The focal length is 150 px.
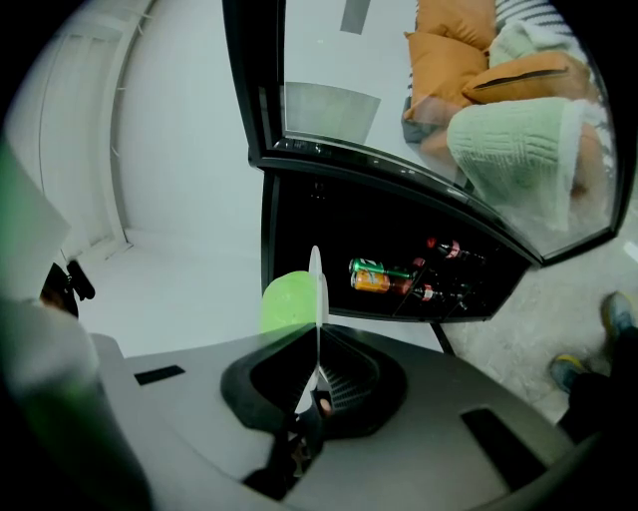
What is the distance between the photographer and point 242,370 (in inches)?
1.75

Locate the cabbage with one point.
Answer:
(287,302)

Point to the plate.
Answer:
(319, 282)
